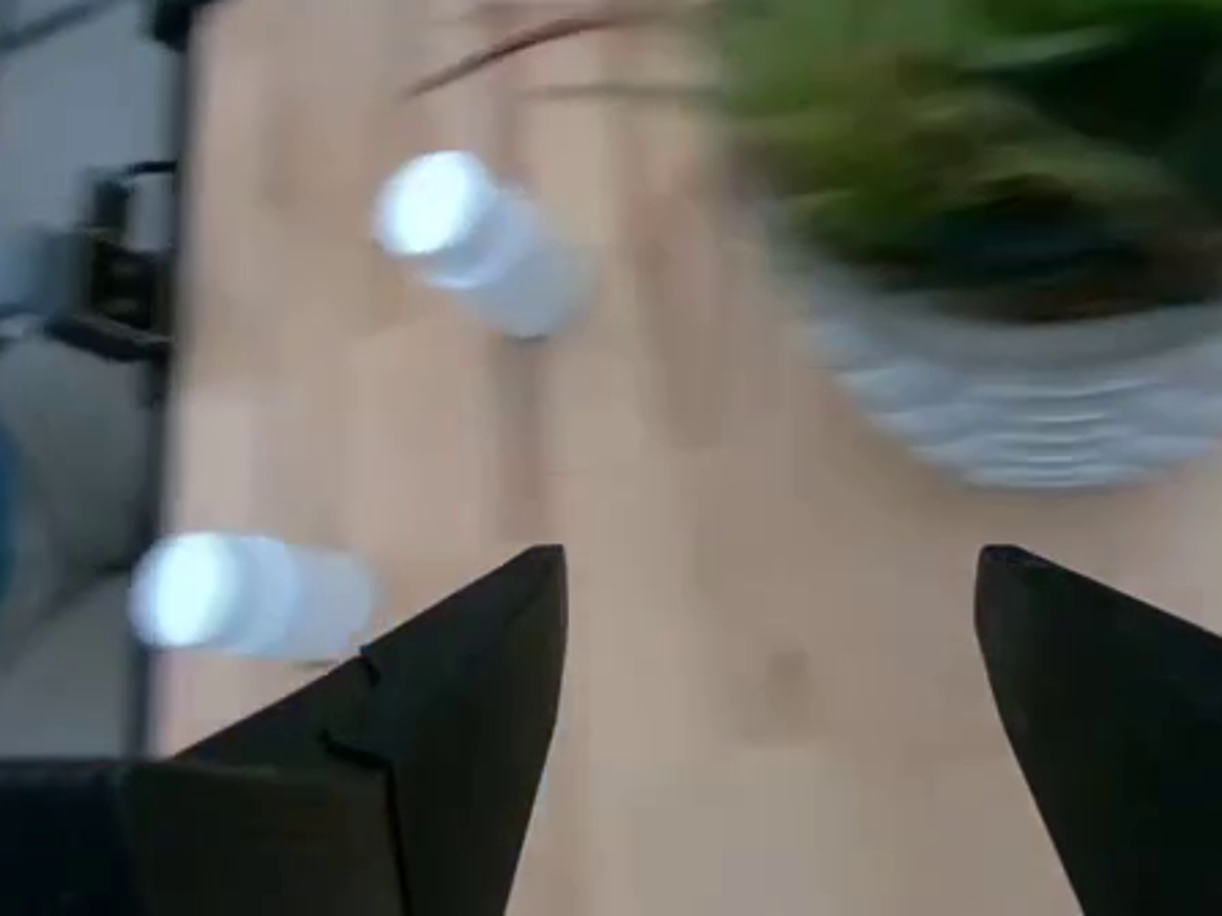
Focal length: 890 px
I'm wondering whether the bottle at 455,222 is less wide than 3 cm.
=> no
